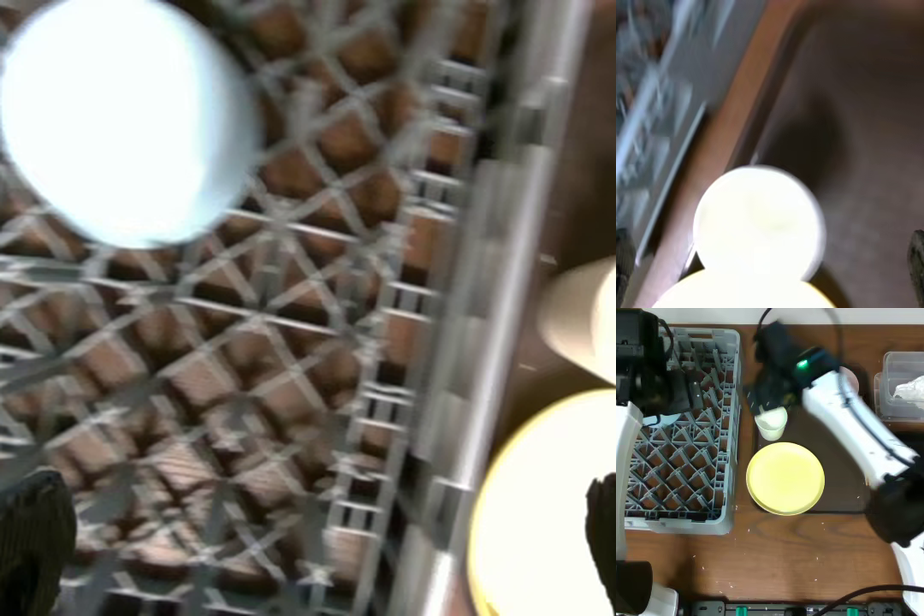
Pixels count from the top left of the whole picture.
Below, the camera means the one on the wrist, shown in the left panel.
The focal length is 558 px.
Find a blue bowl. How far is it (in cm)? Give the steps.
Location: (127, 120)
Endpoints: (43, 199), (209, 34)
Size in pixels = √((209 − 43)² + (199 − 34)²) = 234 px
Real size ≈ 10.4 cm
Depth = focal length × real size ÷ size in pixels = 558 × 10.4 ÷ 234 = 24.8 cm
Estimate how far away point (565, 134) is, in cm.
35.0
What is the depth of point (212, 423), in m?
0.334
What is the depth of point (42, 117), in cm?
23.4
